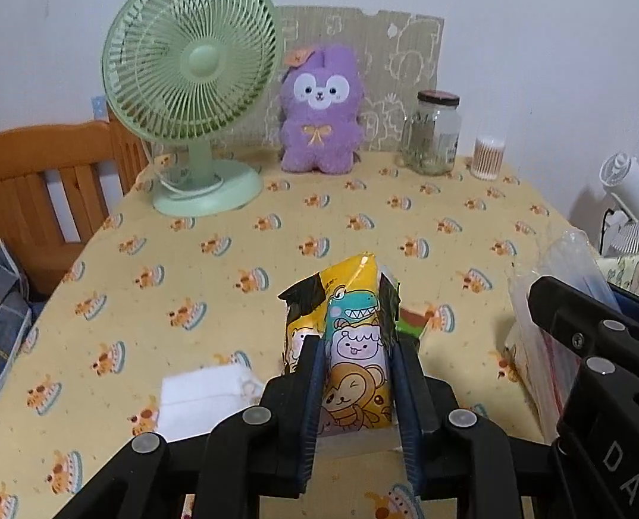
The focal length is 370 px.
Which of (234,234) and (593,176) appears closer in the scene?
(234,234)

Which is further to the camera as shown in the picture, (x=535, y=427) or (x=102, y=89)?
(x=102, y=89)

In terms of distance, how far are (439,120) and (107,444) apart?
605mm

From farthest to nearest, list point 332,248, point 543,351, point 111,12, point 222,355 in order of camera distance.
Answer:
point 111,12 > point 332,248 > point 222,355 > point 543,351

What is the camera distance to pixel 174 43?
315 millimetres

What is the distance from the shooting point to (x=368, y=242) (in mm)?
429

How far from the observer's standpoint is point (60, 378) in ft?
0.835

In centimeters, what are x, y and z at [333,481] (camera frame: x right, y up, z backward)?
(0.6, -14.3, -20.5)

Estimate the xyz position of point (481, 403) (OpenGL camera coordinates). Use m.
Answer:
(0.122, -0.113, -0.247)

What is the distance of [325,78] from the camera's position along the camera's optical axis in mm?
545

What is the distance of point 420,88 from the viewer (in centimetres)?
61.9

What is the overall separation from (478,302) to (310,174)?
35.8cm

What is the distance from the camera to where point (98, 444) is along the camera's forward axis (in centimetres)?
21.2

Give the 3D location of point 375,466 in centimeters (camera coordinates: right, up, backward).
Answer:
(3.4, -13.7, -21.3)

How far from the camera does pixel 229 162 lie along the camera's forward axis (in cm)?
58.4

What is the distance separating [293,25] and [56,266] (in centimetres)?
77.6

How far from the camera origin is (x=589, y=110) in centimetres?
62.2

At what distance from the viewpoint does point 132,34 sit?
0.951 ft

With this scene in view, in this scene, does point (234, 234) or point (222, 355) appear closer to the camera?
point (222, 355)

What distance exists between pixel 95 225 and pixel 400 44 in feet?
2.415

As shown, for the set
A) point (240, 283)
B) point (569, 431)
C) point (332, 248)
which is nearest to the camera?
point (569, 431)

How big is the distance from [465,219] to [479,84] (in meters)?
0.335

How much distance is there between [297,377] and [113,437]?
21.8cm
